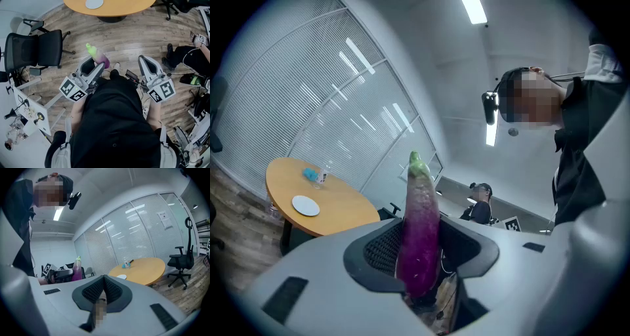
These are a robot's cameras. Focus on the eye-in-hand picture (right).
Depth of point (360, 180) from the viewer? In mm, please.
1368 mm

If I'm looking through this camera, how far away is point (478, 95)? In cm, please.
153.6 cm

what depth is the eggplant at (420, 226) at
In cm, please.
9.0 cm

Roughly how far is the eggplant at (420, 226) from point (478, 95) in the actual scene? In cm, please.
239.9 cm

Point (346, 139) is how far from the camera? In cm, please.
106.0 cm

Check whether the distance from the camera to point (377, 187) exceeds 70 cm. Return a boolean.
true

